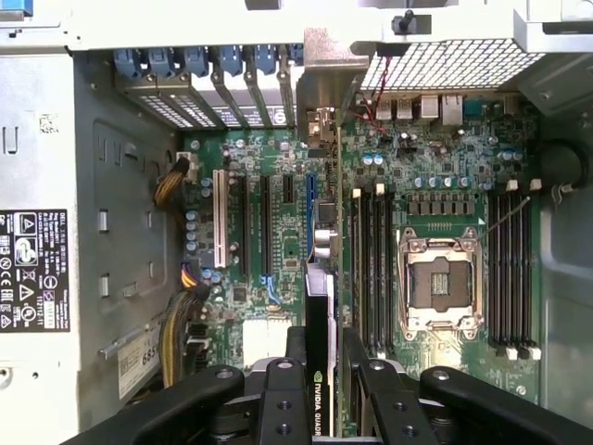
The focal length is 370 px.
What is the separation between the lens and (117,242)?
0.230m

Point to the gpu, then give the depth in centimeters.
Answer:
[321, 297], 14.1 centimeters

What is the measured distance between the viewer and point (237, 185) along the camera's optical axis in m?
0.328

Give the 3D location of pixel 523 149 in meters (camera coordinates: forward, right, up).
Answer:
(0.326, 0.204, 0.069)

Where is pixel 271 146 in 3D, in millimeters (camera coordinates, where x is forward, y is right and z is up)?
(329, -23, 71)

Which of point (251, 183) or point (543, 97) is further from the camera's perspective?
point (251, 183)

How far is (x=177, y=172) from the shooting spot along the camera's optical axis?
268 mm

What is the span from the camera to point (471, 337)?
329 millimetres

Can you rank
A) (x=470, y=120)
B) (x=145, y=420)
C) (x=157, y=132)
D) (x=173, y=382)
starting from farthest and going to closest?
(x=470, y=120), (x=157, y=132), (x=173, y=382), (x=145, y=420)

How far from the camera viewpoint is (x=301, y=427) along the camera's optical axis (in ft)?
0.259

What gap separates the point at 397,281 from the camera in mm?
329

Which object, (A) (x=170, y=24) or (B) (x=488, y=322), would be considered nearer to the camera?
(A) (x=170, y=24)

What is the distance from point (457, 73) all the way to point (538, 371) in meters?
0.272

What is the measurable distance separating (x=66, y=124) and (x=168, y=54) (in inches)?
2.63

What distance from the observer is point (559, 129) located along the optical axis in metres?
0.299

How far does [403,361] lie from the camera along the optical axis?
33.1cm

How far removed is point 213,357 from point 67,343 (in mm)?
163

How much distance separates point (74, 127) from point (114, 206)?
55mm
